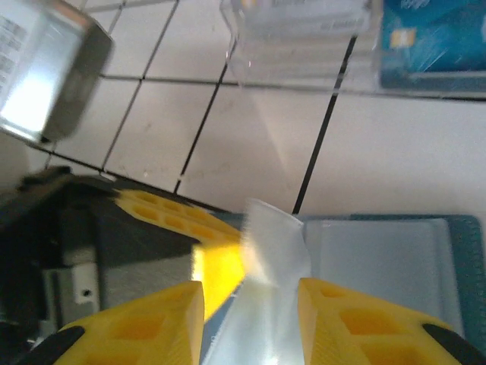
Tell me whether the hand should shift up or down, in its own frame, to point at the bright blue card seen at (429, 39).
Up
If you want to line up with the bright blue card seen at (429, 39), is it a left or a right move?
Right
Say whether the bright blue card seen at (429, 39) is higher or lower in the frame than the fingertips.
Higher
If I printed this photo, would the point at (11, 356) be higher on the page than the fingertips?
No
